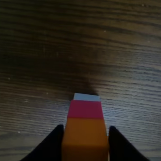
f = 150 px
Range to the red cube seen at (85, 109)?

The camera is 117 millimetres from the red cube seen at (85, 109).

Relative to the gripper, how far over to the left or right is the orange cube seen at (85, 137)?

That's 1 millimetre to the right.

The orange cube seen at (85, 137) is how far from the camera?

Maybe 88 millimetres.

